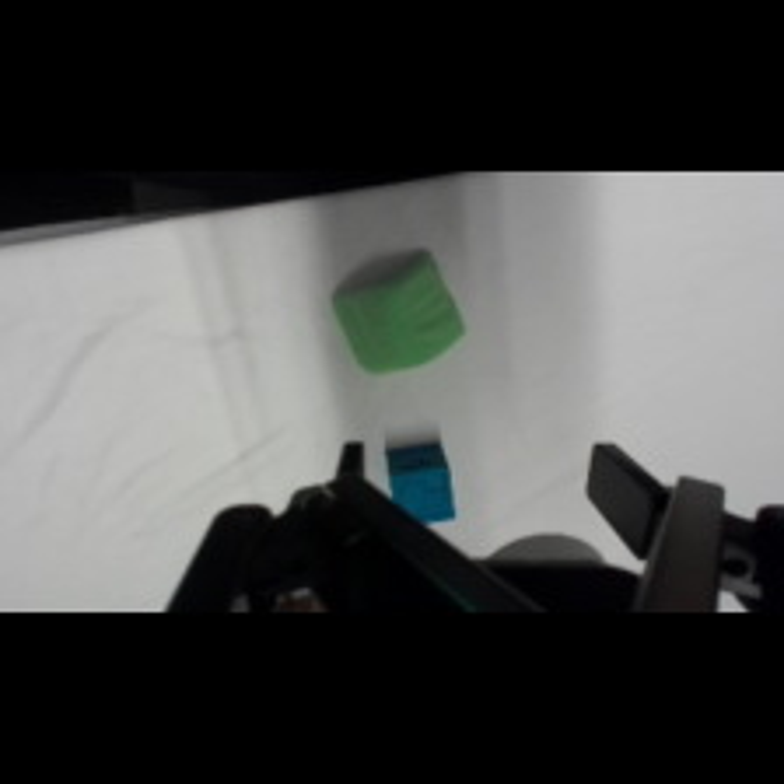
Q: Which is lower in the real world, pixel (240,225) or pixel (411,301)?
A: Pixel (240,225) is lower.
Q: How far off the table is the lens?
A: The camera is at 0.396 meters.
